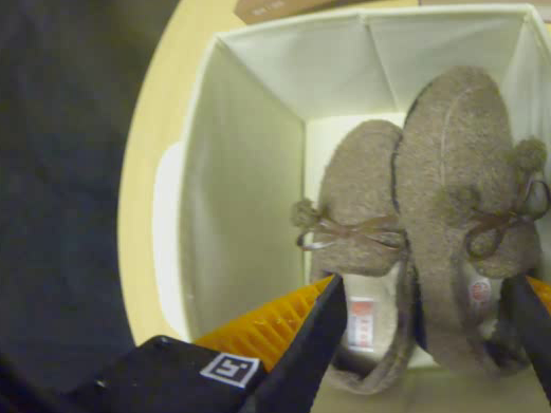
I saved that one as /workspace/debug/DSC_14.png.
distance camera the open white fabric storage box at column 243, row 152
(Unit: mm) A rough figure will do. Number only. 248
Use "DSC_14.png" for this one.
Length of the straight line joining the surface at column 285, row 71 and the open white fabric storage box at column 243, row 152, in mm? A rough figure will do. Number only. 75
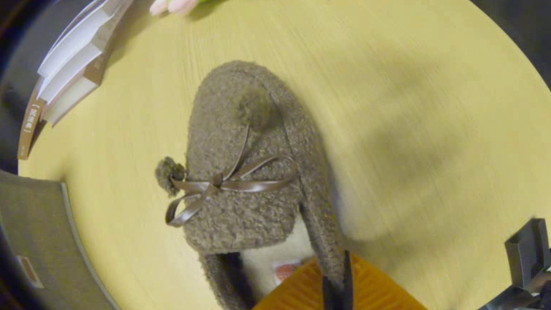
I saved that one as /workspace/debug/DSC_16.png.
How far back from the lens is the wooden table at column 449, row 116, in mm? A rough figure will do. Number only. 167
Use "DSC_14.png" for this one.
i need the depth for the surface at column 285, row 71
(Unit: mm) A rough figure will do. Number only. 245
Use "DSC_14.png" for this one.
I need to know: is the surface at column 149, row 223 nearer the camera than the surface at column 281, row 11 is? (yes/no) no
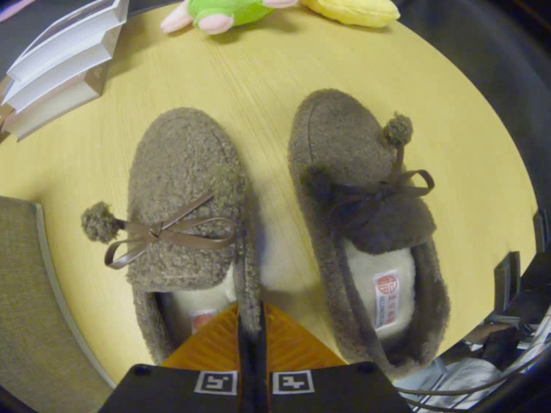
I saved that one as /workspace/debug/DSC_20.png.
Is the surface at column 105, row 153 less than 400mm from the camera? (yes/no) yes
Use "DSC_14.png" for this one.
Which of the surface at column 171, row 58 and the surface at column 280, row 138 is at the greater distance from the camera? surface at column 171, row 58
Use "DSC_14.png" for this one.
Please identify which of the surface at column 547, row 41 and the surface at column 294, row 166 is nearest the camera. surface at column 547, row 41
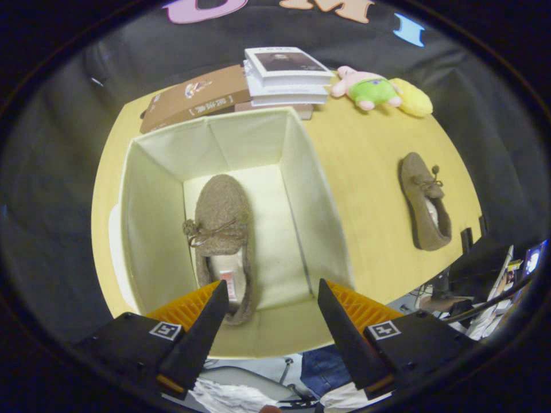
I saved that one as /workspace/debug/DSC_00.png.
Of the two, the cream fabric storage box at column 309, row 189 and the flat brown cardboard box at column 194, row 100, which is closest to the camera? cream fabric storage box
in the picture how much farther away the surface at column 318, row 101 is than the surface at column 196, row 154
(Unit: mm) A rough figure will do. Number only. 103
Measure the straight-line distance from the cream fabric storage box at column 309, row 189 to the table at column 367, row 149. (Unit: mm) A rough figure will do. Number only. 279
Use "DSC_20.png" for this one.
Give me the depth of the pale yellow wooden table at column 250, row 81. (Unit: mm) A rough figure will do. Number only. 220
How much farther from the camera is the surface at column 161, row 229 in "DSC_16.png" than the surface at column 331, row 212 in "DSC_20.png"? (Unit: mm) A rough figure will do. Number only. 73
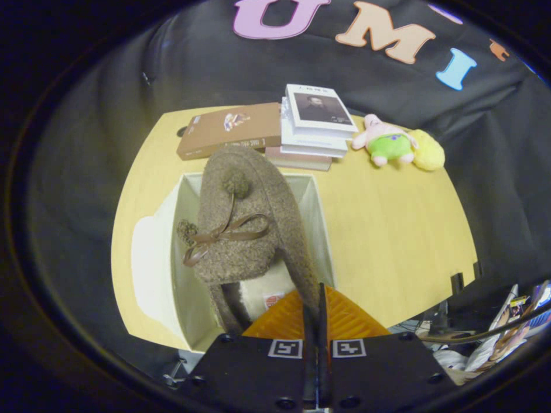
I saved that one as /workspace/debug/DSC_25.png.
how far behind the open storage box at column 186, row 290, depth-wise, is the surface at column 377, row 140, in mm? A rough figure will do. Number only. 252
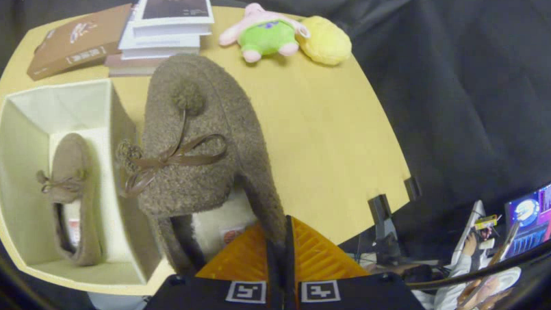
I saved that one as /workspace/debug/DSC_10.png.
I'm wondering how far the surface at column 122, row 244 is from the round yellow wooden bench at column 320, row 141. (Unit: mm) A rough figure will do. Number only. 472
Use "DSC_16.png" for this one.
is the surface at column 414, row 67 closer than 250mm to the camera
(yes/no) yes
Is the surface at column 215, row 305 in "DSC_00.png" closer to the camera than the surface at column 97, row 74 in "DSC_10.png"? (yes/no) yes
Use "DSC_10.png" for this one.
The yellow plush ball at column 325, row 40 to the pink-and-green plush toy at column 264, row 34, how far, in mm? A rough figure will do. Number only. 198
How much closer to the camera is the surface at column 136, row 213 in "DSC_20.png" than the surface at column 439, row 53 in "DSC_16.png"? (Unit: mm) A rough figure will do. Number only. 64
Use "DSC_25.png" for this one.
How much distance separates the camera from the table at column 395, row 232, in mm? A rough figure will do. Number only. 424
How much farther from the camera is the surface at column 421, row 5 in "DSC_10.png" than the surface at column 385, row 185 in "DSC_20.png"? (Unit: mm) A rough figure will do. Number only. 544
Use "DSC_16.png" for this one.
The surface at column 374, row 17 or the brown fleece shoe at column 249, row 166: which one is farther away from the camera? surface at column 374, row 17
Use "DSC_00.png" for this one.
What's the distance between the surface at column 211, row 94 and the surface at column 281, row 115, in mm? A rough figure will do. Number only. 262
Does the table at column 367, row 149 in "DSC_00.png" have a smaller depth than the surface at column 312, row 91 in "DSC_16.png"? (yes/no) no
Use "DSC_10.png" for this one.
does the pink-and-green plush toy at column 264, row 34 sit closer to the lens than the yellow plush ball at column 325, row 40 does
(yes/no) yes
